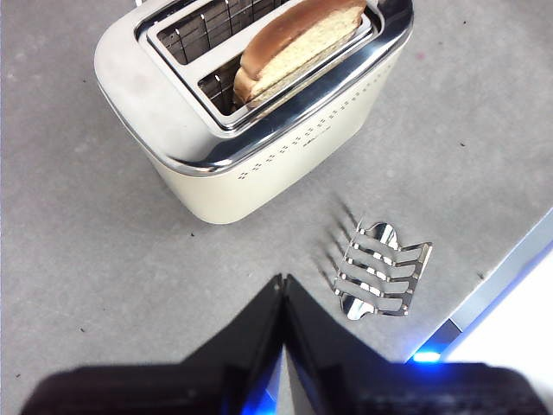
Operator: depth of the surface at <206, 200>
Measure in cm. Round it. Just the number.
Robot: 35
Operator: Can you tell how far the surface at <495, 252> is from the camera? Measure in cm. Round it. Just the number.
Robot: 46
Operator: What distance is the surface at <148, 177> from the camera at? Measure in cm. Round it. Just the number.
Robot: 46
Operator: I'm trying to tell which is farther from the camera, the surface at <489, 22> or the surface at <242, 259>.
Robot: surface at <489, 22>
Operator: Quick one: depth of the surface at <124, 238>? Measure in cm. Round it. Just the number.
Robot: 44
